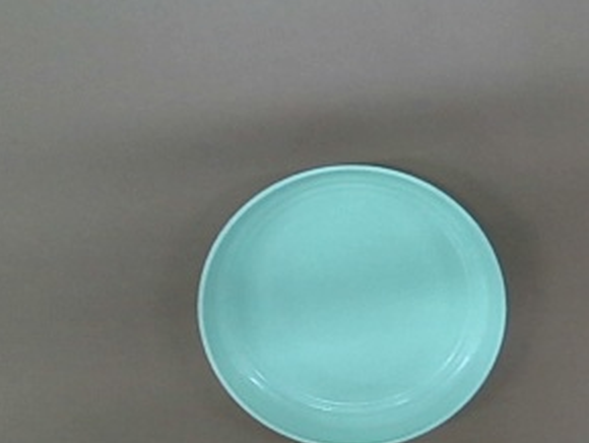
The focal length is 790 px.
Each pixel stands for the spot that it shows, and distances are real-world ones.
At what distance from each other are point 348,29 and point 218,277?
17.6 centimetres

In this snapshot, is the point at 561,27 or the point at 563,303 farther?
the point at 563,303

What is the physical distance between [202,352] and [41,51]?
218 mm

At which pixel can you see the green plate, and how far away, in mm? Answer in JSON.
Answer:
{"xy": [352, 307], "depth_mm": 524}

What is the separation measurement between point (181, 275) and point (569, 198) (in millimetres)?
261

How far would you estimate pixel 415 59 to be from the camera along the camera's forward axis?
483mm

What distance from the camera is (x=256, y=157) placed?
0.51 metres

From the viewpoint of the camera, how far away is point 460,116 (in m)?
0.49

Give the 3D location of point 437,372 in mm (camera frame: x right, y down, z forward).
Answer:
(98, 103, 527)

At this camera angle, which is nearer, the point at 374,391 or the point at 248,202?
the point at 248,202

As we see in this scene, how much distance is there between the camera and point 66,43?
0.50m

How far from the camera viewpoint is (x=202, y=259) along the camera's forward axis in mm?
529

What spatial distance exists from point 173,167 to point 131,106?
45 millimetres

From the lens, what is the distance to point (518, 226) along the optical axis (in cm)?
50.7

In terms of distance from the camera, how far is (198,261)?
0.53 m

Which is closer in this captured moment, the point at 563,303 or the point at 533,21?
the point at 533,21

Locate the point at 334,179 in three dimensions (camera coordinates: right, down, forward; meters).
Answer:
(0.026, -0.026, 0.497)

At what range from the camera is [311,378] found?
0.54 m
